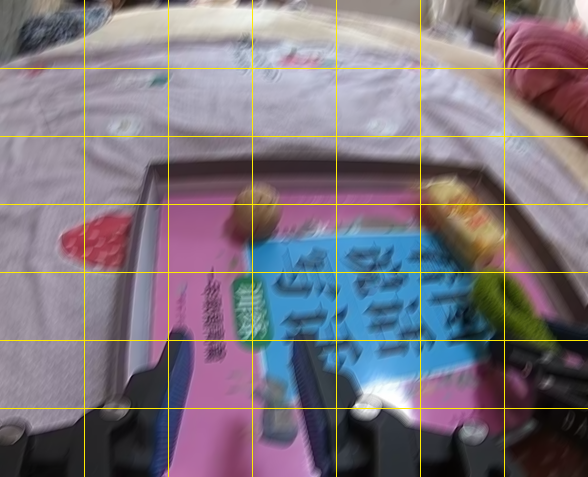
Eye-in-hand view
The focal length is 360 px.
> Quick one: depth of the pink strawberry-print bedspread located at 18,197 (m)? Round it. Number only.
0.23
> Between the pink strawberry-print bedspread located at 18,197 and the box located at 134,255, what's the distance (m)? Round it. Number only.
0.15
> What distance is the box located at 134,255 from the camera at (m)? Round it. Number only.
0.19
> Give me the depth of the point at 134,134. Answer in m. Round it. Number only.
0.31
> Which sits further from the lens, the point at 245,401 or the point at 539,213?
point at 539,213
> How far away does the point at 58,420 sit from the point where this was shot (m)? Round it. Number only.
0.13
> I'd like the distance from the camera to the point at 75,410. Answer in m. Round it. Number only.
0.14
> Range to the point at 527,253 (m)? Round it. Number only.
0.26
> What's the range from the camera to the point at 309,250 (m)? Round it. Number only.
0.24
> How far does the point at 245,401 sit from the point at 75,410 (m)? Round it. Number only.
0.09
